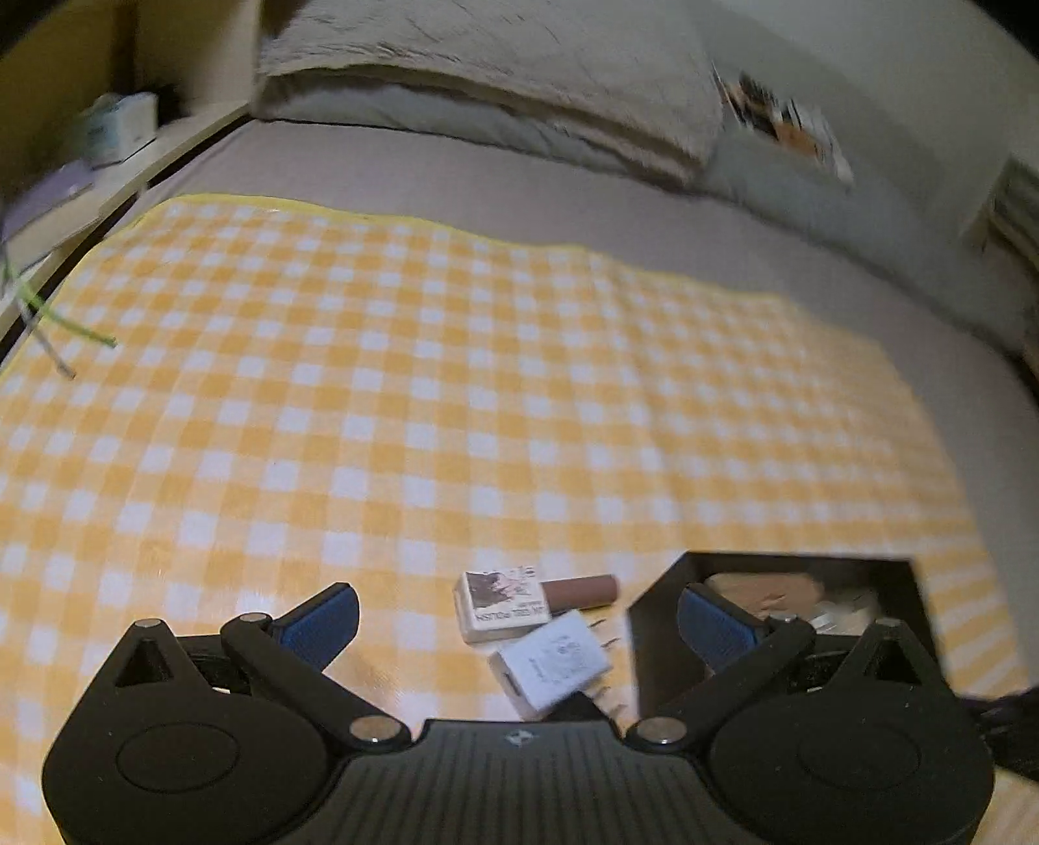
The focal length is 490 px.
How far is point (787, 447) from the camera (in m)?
0.371
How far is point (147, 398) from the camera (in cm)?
23.4
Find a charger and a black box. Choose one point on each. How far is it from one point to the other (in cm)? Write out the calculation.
Charger: at (552, 660), depth ≈ 21.0 cm
Black box: at (656, 641), depth ≈ 22.0 cm
Offset in the image plane ≈ 5.2 cm
Depth offset = 22.0 − 21.0 = 1.0 cm
Straight-line distance = √(offset in the image plane² + depth offset²) = √(5.2² + 1.0²) = 5.3 cm
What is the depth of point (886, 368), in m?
0.538
